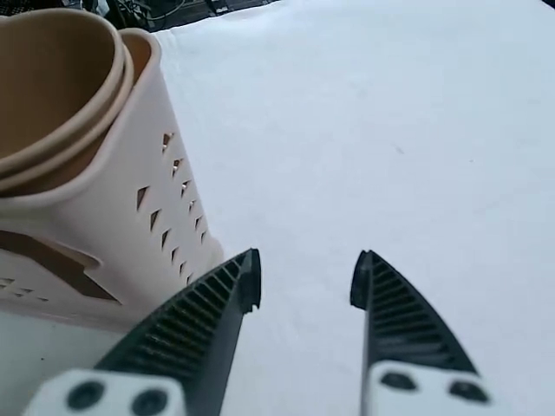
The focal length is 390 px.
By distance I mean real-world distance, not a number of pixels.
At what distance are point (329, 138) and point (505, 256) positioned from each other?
14.7 centimetres

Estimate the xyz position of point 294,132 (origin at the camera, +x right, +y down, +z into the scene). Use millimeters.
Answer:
(17, -56, 317)

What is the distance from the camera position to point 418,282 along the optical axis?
246mm

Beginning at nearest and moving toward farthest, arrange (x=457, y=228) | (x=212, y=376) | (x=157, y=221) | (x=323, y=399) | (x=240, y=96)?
1. (x=212, y=376)
2. (x=157, y=221)
3. (x=323, y=399)
4. (x=457, y=228)
5. (x=240, y=96)

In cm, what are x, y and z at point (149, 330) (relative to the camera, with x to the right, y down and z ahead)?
(-2.9, 3.1, 9.4)

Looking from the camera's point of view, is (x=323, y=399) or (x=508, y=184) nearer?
(x=323, y=399)

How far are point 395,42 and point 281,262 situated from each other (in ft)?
0.793

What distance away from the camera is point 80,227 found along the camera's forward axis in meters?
0.122

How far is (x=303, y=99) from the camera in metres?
0.336

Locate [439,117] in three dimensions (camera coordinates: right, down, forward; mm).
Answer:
(133, -68, 316)

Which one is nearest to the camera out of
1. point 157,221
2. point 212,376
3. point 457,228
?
point 212,376

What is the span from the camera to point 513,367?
21.7 centimetres

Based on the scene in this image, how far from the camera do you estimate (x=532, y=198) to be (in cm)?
27.2

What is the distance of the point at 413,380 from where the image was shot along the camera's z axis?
7.5 centimetres

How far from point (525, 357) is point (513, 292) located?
3.8 cm

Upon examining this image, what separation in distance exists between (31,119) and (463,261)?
0.814 ft

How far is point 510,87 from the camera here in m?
0.329

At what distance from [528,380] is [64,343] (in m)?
0.266

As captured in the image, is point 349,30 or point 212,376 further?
point 349,30

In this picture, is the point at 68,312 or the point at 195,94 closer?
the point at 68,312

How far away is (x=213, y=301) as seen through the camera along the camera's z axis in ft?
0.360

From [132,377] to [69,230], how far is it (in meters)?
0.062

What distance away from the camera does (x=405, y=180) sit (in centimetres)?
28.7
